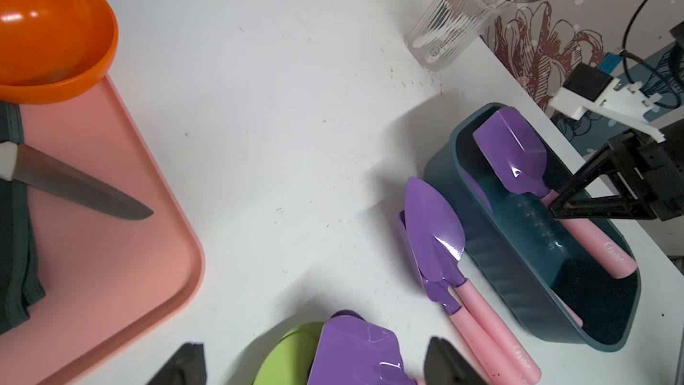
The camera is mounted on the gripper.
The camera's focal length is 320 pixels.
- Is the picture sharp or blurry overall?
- Mostly sharp, with blurry dark shapes at the bottom edge.
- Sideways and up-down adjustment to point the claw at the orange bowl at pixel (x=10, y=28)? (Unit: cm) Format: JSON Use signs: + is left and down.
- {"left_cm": 23.6, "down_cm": -6.7}
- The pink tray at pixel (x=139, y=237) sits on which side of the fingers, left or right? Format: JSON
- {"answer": "left"}
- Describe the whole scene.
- A white tabletop has a pink tray on the left with an orange bowl, a knife and a dark cloth on it. On the right, small purple garden tools with pink handles lie beside and inside a dark teal container, where a black robot gripper is reaching in. Another purple tool head and something lime green are at the bottom, and a clear plastic container is near the top.
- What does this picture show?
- It shows a white table with purple and pink garden tools, a dark teal container, and a pink tray holding a knife, an orange bowl and a dark cloth, with a robot gripper reaching in from the right.
